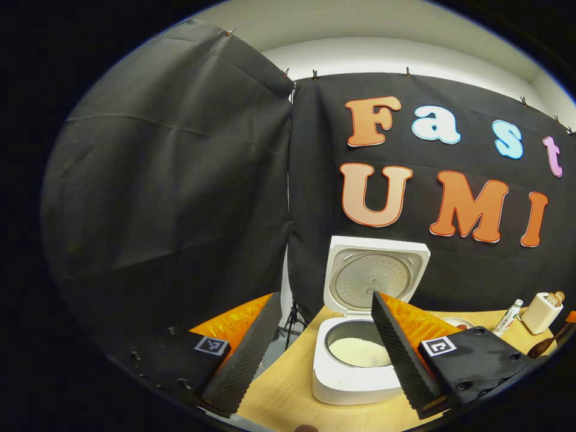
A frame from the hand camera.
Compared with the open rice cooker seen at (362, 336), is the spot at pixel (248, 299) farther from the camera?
yes
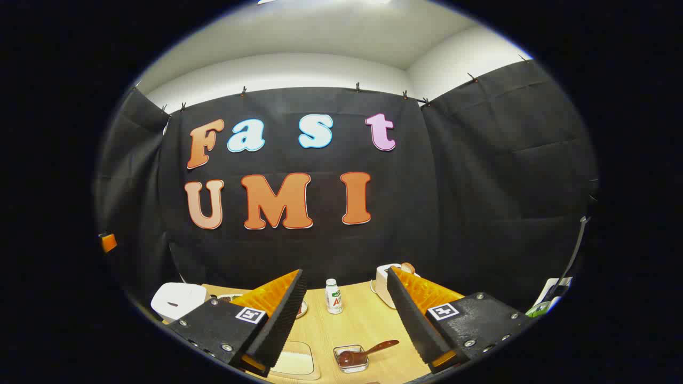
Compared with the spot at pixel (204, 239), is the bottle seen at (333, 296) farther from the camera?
no
